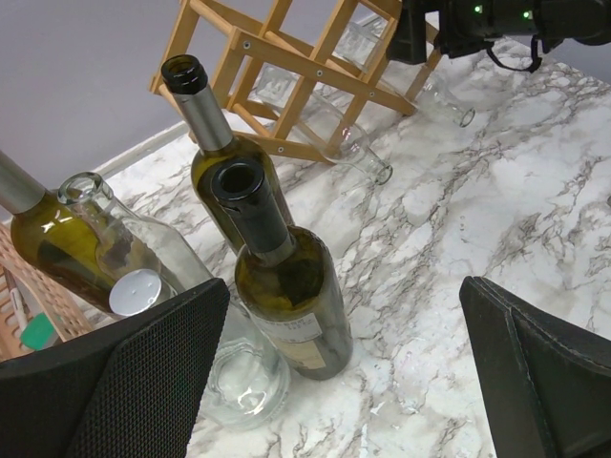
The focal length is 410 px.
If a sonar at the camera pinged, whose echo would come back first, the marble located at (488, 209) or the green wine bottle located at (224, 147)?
the green wine bottle

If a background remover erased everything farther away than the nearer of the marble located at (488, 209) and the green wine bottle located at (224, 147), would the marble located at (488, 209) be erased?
yes

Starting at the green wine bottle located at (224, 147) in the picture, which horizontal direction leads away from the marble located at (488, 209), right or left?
left

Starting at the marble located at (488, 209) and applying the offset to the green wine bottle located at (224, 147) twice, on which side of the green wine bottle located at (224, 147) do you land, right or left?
left

